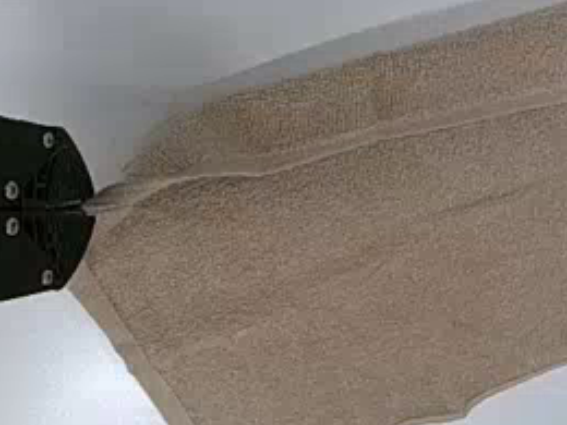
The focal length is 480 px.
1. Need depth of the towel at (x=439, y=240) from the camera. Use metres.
Around 0.30 m
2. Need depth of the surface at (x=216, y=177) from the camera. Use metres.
Around 0.25 m
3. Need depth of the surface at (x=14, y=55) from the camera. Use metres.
Around 0.20 m
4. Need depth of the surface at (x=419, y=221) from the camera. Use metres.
Around 0.29 m
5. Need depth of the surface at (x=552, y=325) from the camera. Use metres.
Around 0.36 m
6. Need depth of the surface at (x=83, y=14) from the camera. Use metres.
Around 0.20 m
